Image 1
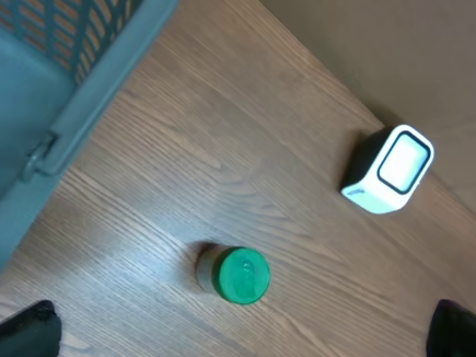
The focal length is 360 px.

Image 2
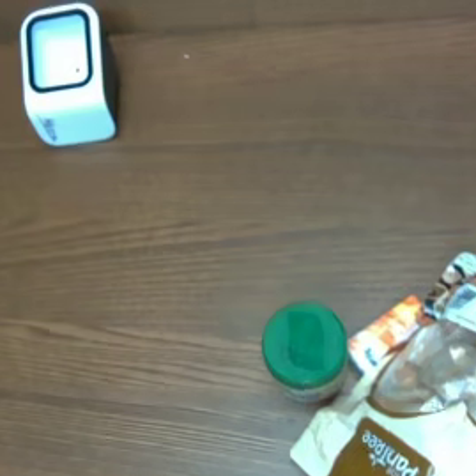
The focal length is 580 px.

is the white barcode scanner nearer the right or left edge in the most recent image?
left
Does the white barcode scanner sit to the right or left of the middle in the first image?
right
